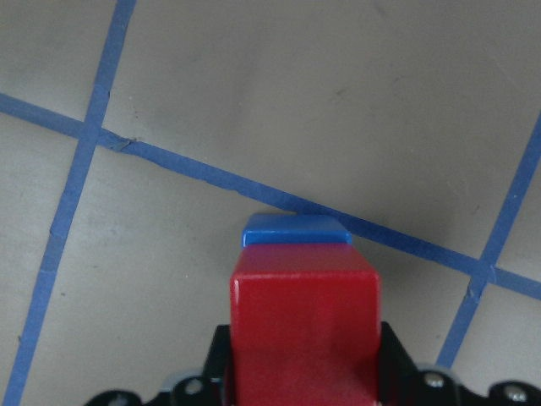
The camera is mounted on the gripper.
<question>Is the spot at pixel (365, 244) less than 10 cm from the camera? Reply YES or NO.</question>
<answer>NO</answer>
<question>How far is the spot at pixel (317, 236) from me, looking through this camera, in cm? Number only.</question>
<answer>17.6</answer>
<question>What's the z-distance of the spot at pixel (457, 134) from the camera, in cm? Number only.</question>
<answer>21.8</answer>
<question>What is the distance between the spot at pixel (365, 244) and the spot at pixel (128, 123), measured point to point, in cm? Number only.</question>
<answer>15.0</answer>
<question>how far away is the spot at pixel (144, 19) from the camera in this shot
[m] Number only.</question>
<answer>0.212</answer>
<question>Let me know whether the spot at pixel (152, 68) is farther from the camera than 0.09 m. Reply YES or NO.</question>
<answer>YES</answer>
